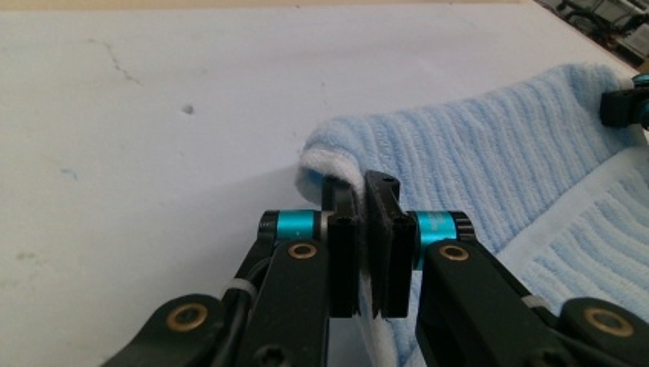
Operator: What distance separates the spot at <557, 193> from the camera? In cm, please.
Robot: It's 20.7 cm away.
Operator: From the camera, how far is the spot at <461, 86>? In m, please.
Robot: The depth is 0.262 m.
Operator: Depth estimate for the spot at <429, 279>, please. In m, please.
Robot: I'd say 0.071 m.
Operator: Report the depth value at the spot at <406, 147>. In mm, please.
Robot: That's 173 mm.
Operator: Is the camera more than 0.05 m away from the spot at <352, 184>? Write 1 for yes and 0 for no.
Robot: 1
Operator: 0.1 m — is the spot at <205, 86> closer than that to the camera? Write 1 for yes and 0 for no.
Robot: 0
